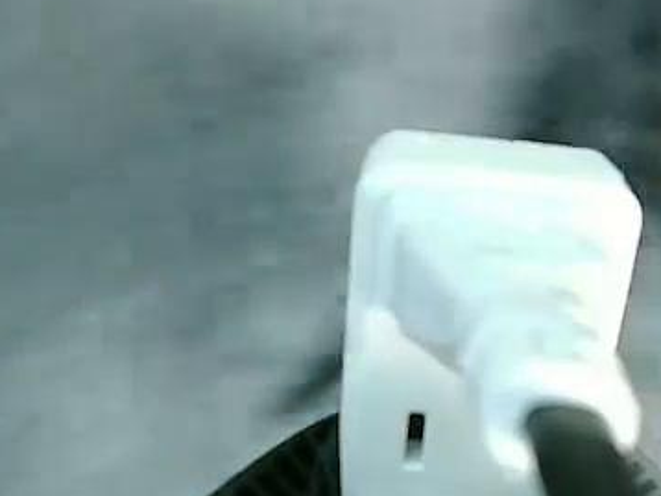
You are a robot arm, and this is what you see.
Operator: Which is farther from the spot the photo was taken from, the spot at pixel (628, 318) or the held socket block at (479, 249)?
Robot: the spot at pixel (628, 318)
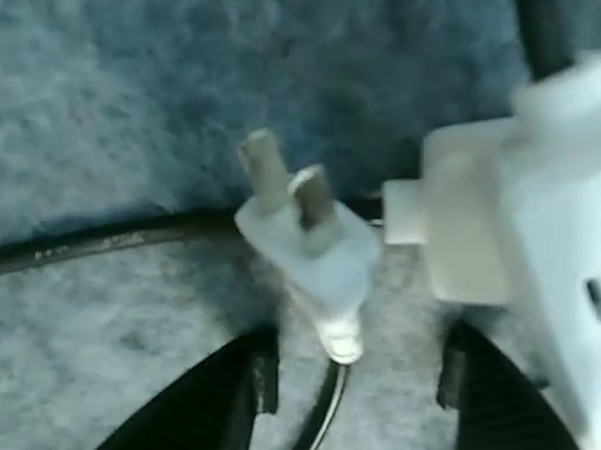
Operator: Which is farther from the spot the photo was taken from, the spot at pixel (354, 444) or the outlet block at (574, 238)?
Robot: the spot at pixel (354, 444)
